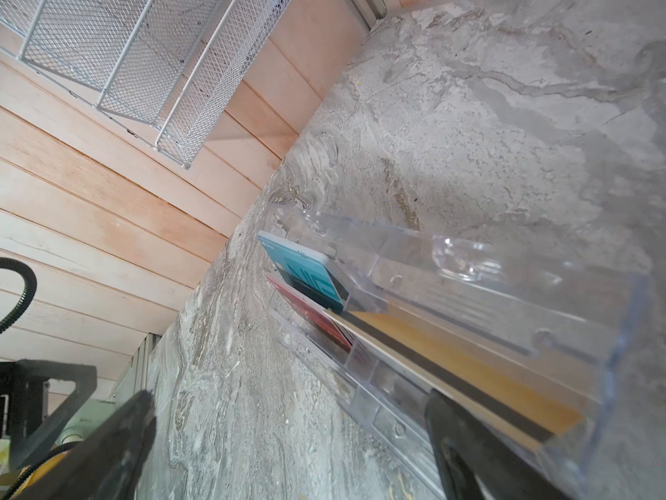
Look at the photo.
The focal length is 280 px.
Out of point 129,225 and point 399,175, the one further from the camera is point 129,225.
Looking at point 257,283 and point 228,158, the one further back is point 228,158.
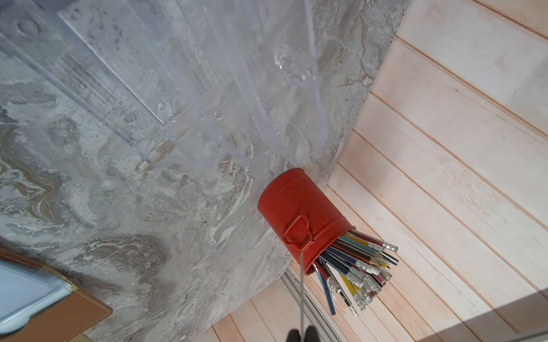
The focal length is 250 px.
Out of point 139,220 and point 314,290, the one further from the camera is point 314,290.
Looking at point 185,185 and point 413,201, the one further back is point 413,201.
